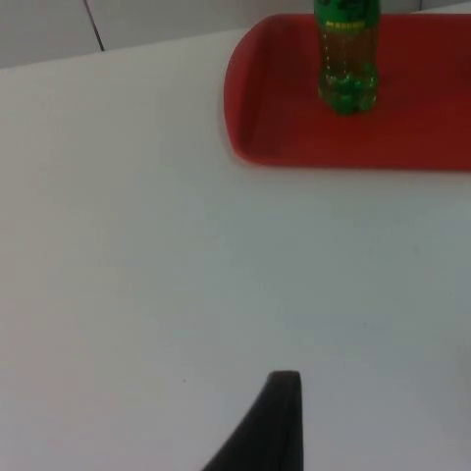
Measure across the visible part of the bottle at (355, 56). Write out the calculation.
True size ~ 5.2 cm
Endpoints: (321, 56), (375, 56)
Size in the image = 375 - 321 = 54 px
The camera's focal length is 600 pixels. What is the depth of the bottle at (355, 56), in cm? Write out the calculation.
Depth = focal length * true size / size in the image = 600 * 5.2 / 54 = 57.8 cm
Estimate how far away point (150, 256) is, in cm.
51.4
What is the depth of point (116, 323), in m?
0.47
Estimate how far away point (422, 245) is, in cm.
51.1
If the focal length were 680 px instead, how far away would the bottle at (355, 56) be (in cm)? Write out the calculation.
Depth = focal length * true size / size in the image = 680 * 5.2 / 54 = 65.5 cm
